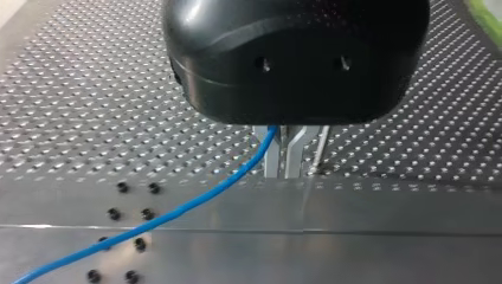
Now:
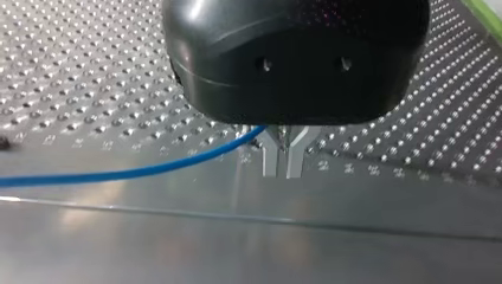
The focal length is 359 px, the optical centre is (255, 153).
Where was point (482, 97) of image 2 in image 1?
[479, 116]
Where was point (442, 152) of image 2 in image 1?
[446, 167]
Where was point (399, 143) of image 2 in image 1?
[413, 163]
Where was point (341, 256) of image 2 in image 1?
[378, 252]
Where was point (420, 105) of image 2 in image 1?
[429, 128]
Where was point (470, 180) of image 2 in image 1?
[469, 189]
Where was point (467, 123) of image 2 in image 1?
[467, 141]
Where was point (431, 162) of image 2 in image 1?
[438, 177]
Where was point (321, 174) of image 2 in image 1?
[358, 192]
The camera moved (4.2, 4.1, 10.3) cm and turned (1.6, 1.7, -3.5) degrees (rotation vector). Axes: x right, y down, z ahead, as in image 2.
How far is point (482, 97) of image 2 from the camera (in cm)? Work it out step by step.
In image 1: (479, 116)
Lens distortion: small
With the camera's turn undone = (479, 116) rotated by (-1.6, -1.7, 3.5) degrees = (466, 140)
Shift in y = 140 − 97 = 43 px
Pixels from centre = 140 − 153 = -13 px
Depth = (focal length × move down − pixels from centre × move ahead) / shift = (359 × 4.1 − (-13) × 10.3) / 43 = (1471.9 − (-133.9)) / 43 = 1605.8 / 43 = 37.3 cm
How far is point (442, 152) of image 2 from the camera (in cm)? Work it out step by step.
In image 1: (446, 167)
Lens distortion: small
With the camera's turn undone = (446, 167) rotated by (-1.6, -1.7, 3.5) degrees = (431, 188)
Shift in y = 188 − 152 = 36 px
Pixels from centre = 188 − 153 = 35 px
Depth = (focal length × move down − pixels from centre × move ahead) / shift = (359 × 4.1 − 35 × 10.3) / 36 = (1471.9 − 360.5) / 36 = 1111.4 / 36 = 30.9 cm
